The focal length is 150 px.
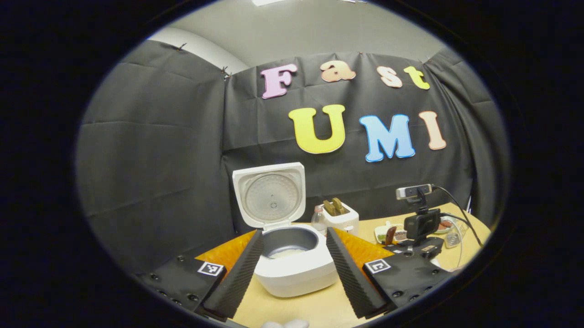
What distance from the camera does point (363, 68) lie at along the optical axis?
2.432ft

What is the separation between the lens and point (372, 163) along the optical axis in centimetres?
80.7

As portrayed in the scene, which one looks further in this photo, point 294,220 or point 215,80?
point 215,80

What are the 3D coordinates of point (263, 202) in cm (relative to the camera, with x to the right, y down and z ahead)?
(-10.7, 15.5, 53.2)

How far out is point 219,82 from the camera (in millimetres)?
961

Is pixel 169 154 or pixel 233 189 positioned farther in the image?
pixel 233 189

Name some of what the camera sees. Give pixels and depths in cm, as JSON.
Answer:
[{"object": "rice cooker", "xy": [296, 269], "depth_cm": 27.1}]

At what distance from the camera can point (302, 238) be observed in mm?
534

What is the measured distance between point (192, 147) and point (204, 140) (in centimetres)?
11.2

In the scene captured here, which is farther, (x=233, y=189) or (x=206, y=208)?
(x=233, y=189)

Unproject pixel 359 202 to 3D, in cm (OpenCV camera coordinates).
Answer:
(43.4, 26.2, 84.2)

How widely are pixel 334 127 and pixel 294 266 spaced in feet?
2.719

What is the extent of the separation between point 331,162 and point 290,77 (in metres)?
0.785

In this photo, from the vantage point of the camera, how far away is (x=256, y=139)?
3.172 ft

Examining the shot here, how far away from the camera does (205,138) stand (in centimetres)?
85.3

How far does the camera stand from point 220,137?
0.997 meters

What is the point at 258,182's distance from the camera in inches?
19.52

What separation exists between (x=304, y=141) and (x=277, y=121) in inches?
9.75
